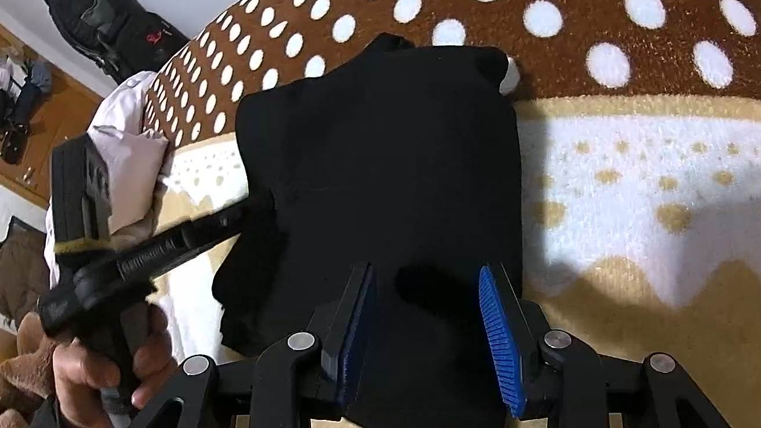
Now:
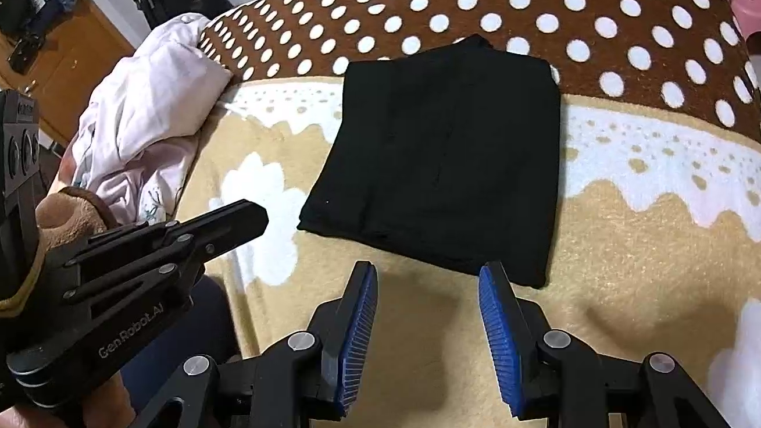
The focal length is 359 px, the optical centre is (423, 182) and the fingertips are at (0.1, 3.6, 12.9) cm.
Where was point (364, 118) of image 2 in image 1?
[262, 174]
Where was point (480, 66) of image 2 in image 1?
[387, 82]
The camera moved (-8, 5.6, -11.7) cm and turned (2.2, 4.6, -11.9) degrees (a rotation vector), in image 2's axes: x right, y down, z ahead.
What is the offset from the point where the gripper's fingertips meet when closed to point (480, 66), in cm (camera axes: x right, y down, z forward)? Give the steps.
Same point in image 1: (387, 82)
Lens distortion: small
Corrected for the turn = (387, 82) rotated by (-2.2, -4.6, 11.9) degrees = (378, 88)
Disparity in x = 378 − 480 = -102 px
Pixels from centre = 378 − 423 = -45 px
Depth = (focal length × move right − pixels from centre × move ahead) / disparity = (359 × (-8) − (-45) × (-11.7)) / (-102) = (-2872 − 526.5) / (-102) = -3398.5 / (-102) = 33.3 cm
Right of the camera ≈ 5.5 cm
Down from the camera ≈ -11.3 cm
From the fingertips = (right, down, depth) − fingertips = (5.5, -11.3, 33.3) − (0.1, 3.6, 12.9) = (5.4, -14.9, 20.4) cm
If I closed now, would that point be between the fingertips? no
